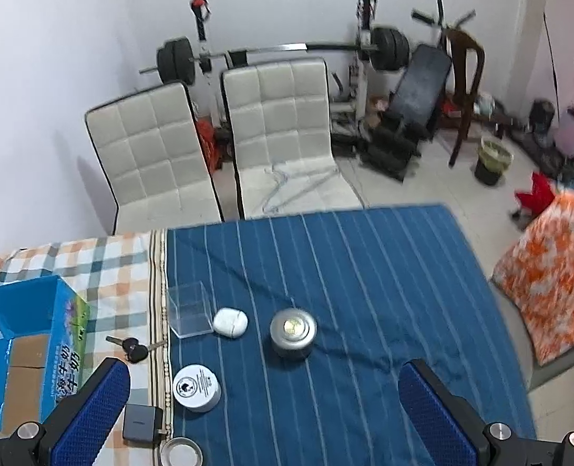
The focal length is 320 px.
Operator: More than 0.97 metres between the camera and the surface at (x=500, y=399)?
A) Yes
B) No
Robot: B
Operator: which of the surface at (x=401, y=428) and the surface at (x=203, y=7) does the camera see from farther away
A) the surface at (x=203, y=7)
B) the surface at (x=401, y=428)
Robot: A
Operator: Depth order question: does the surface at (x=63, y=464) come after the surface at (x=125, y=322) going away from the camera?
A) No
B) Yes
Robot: A
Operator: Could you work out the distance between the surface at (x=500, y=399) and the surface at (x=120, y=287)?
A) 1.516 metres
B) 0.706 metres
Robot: B
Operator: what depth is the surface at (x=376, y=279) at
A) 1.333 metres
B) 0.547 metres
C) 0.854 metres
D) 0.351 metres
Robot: B
